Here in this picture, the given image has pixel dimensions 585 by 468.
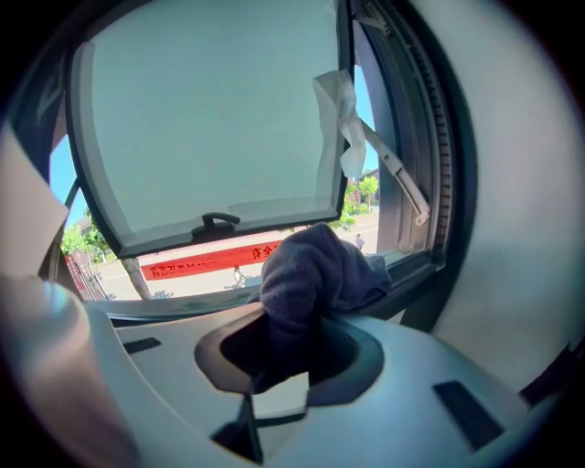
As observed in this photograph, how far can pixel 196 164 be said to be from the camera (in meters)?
0.277

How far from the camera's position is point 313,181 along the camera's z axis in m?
0.386

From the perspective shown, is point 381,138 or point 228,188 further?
point 228,188

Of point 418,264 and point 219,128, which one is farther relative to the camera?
point 219,128

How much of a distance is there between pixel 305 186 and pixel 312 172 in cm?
4.6

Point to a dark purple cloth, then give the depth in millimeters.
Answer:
[311, 275], 86 millimeters

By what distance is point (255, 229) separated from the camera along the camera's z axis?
37.3cm

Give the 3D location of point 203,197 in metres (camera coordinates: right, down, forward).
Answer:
(-0.241, -0.095, 0.326)

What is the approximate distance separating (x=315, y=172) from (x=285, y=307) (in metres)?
0.373

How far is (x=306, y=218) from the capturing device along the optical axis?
16.35 inches

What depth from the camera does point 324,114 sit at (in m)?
0.282

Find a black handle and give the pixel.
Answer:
[220,222]

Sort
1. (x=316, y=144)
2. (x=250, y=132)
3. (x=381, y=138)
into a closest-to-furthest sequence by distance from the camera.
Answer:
(x=381, y=138) → (x=250, y=132) → (x=316, y=144)

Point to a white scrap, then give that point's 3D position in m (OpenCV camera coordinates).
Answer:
[340, 120], at (0.111, -0.267, 0.262)

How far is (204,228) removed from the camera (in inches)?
13.69

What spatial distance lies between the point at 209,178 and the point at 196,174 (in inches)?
1.47

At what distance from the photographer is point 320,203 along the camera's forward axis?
16.94 inches

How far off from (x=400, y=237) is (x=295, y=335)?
0.312 metres

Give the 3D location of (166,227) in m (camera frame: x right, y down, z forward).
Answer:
(-0.380, -0.019, 0.329)

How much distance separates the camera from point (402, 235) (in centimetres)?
26.0
